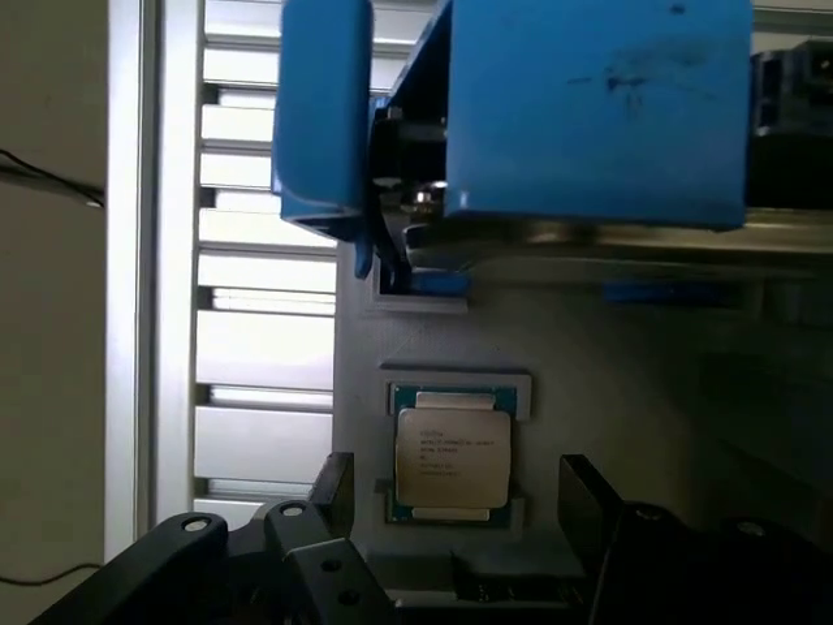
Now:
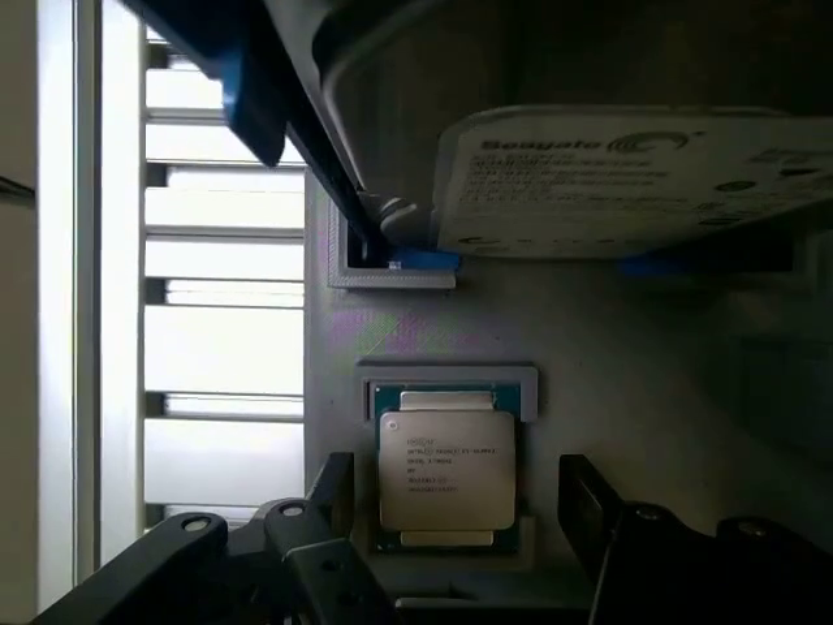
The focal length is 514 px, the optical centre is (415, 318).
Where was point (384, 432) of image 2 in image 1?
[401, 425]
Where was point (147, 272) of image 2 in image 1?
[200, 282]
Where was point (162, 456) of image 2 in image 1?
[210, 438]
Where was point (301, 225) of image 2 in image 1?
[332, 245]
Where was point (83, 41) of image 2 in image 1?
[147, 78]
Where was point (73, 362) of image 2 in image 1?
[135, 357]
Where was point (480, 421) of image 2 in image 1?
[482, 418]
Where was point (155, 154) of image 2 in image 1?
[207, 179]
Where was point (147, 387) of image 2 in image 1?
[198, 379]
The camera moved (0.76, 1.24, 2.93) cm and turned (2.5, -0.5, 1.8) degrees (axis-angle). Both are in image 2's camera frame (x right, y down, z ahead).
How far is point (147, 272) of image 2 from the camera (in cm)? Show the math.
Match in image 1: (200, 282)
Lens distortion: small
With the camera's turn undone = (200, 282) rotated by (-2.5, 0.5, -1.8) degrees = (205, 311)
Disparity in x = 205 − 147 = 58 px
Pixels from centre = 205 − 415 = -210 px
Depth = (focal length × move right − pixels from centre × move ahead) ÷ disparity = (514 × 0.76 − (-210) × 2.93) ÷ 58 = (390.64 − (-615.3)) ÷ 58 = 1005.94 ÷ 58 = 17.3 cm
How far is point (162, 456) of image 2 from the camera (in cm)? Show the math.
Match in image 1: (210, 438)
Lens distortion: small
With the camera's turn undone = (210, 438) rotated by (-2.5, 0.5, -1.8) degrees = (217, 468)
Disparity in x = 217 − 162 = 55 px
Pixels from centre = 217 − 415 = -198 px
Depth = (focal length × move right − pixels from centre × move ahead) ÷ disparity = (514 × 0.76 − (-198) × 2.93) ÷ 55 = (390.64 − (-580.14)) ÷ 55 = 970.78 ÷ 55 = 17.7 cm
